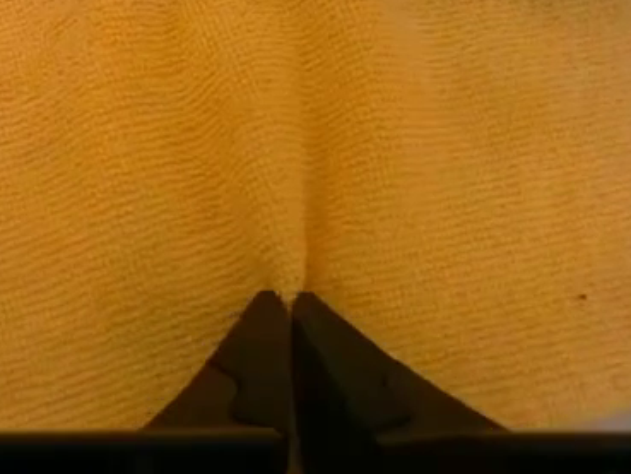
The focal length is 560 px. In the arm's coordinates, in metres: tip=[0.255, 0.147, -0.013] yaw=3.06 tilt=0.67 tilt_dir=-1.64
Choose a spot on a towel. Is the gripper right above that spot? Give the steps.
Towel: at (289, 274)
Spot straight below the gripper: (297, 313)
Error right in the picture ≈ -0.002 m
Error up in the picture ≈ 0.008 m
Picture right, in the arm's axes = (cos(yaw), sin(yaw)) = (cos(3.06), sin(3.06)) = (-0.997, 0.082)
Picture up, in the arm's axes = (-sin(yaw), cos(yaw)) = (-0.082, -0.997)
Move = error right × picture right + error up × picture up = -0.002 × (-0.997, 0.082) + 0.008 × (-0.082, -0.997) = (0.001, -0.008) m
Goal = tip + move = (0.255, 0.147) + (0.001, -0.008) = (0.256, 0.139) m
Length of the move = √(0.001² + (-0.008)²) = 0.008 m
Lined up (within 0.02 m)? 0.008 < 0.02, so yes
